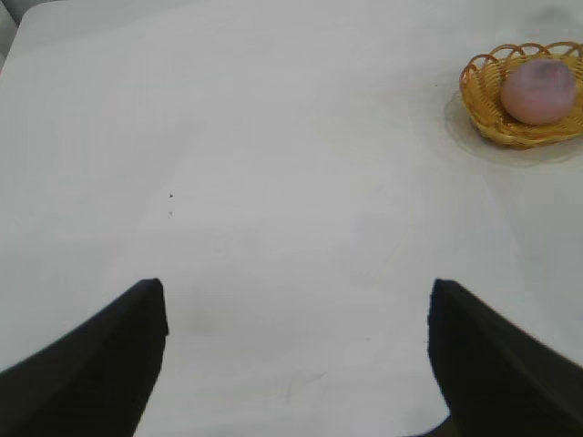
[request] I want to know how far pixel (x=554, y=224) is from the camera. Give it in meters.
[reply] 0.401 meters
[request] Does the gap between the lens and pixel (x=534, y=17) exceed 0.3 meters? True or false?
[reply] true
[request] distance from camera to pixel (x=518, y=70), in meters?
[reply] 0.445 meters
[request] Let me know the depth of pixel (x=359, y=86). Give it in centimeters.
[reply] 50.9 centimeters
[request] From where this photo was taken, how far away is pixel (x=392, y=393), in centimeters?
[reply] 32.5 centimeters
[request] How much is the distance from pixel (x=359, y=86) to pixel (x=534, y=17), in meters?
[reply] 0.249 meters
